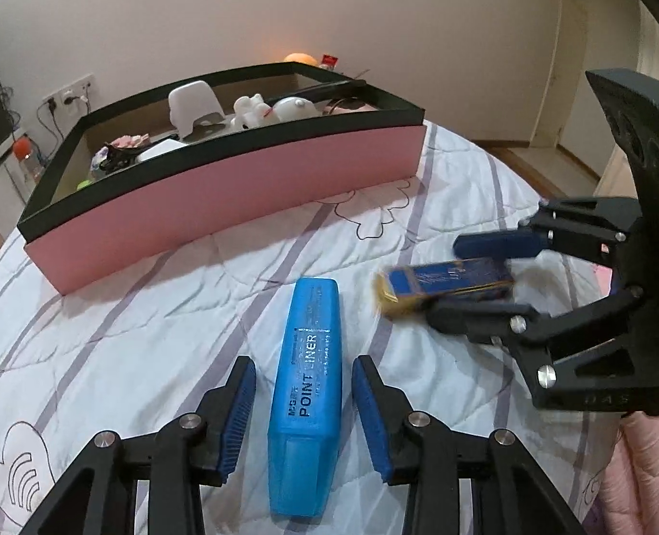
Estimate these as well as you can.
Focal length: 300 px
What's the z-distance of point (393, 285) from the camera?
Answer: Measured from the camera, point (393, 285) is 0.138 m away.
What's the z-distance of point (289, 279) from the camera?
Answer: Measured from the camera, point (289, 279) is 0.150 m away.
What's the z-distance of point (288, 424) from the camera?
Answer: Measured from the camera, point (288, 424) is 0.087 m away.
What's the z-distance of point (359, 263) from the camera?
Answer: Measured from the camera, point (359, 263) is 0.159 m away.
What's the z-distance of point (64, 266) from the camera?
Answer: Measured from the camera, point (64, 266) is 0.120 m away.
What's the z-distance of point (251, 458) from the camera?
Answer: Measured from the camera, point (251, 458) is 0.089 m away.
